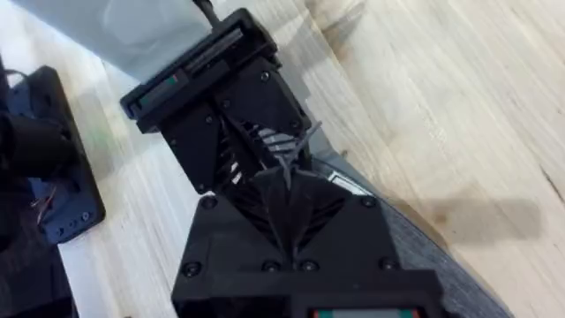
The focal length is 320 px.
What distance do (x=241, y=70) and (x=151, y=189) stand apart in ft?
0.637

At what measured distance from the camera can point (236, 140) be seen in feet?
0.704

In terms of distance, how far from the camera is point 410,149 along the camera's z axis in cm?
27.5

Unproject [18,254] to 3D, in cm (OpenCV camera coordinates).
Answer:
(-123.8, 46.5, 148.9)

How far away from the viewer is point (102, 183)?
35.0 cm

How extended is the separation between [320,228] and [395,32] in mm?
212

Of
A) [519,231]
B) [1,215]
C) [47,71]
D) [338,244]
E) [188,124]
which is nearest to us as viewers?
[338,244]

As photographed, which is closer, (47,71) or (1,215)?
(47,71)

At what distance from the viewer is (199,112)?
210mm

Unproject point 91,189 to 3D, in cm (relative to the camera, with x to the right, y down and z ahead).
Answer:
(-20.8, 3.8, 34.4)

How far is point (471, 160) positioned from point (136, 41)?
0.847ft

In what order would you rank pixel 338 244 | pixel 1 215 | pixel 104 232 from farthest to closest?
pixel 1 215, pixel 104 232, pixel 338 244

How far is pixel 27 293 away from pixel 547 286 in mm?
1876

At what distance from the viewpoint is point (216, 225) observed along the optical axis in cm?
15.7

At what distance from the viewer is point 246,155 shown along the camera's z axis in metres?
0.217

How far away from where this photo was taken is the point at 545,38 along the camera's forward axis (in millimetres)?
260

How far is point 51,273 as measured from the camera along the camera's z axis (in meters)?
1.426

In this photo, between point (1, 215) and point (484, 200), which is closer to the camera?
point (484, 200)

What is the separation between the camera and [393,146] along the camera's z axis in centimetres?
27.9

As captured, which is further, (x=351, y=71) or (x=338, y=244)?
(x=351, y=71)

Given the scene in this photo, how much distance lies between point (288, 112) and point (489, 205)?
0.182 metres

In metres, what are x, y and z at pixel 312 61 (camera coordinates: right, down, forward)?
(0.024, -0.088, 0.307)
